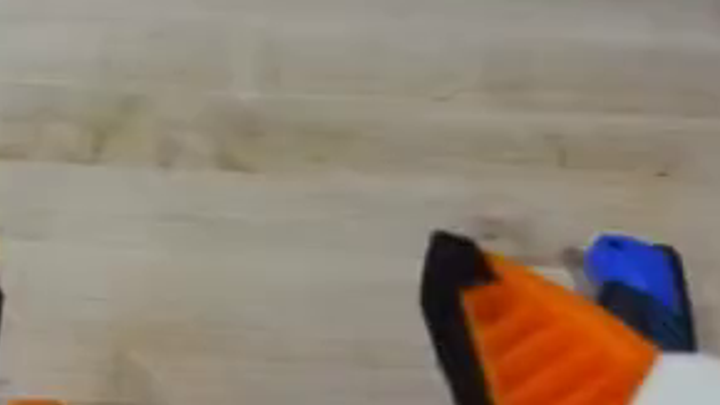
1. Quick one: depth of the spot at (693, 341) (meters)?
0.461
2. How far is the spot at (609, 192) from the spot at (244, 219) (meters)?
0.197
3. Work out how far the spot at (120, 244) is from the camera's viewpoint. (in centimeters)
46.9
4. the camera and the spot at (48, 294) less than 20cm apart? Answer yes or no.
No
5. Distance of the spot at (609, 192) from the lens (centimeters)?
52.0
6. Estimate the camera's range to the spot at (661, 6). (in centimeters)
57.3
